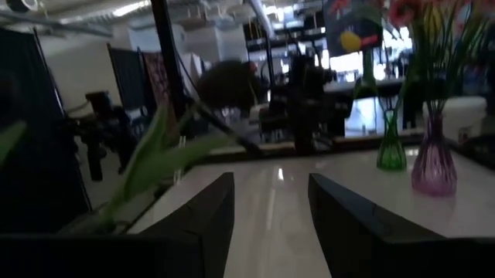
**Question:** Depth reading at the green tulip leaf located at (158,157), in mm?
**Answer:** about 166 millimeters

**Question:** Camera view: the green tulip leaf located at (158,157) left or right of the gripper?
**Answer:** left

